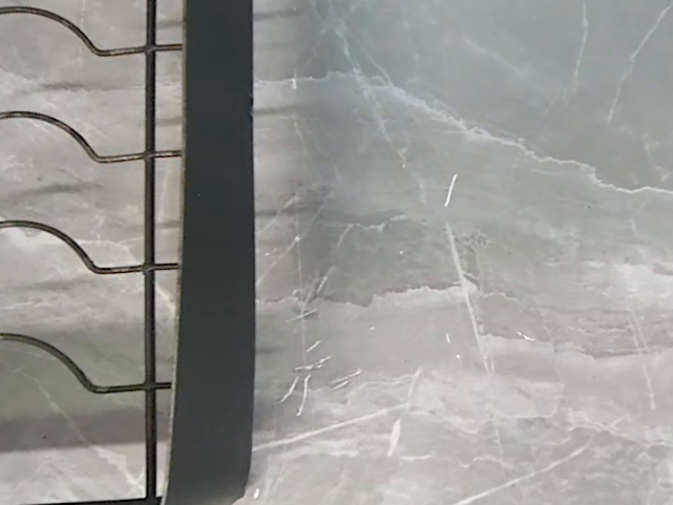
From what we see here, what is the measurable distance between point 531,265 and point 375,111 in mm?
80

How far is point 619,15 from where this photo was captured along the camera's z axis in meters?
0.255

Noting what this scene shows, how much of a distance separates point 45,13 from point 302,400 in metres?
0.152

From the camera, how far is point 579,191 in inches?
9.73

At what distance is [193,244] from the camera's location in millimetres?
202

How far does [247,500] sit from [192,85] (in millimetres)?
131

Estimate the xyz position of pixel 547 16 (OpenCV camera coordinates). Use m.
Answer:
(0.081, -0.085, 0.262)

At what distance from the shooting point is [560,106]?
0.255 meters

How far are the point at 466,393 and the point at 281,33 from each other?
146mm

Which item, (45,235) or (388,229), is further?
(45,235)

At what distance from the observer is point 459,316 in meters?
0.249

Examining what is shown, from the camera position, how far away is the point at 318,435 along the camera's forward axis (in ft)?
0.833

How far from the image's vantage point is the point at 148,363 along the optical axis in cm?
24.9

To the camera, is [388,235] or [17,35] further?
[17,35]

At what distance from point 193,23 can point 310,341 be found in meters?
0.105

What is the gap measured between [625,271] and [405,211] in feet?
0.271

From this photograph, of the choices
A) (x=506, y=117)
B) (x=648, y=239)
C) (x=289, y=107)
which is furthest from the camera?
(x=289, y=107)

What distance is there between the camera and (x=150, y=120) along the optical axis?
10.39 inches

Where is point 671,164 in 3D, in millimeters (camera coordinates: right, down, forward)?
(123, -31, 240)

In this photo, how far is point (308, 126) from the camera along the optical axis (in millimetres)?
276

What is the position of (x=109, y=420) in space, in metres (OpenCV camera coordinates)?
(-0.074, 0.054, 0.270)

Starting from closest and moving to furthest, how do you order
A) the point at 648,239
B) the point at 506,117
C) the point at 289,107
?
the point at 648,239
the point at 506,117
the point at 289,107

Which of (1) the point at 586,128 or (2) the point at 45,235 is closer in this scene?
(1) the point at 586,128
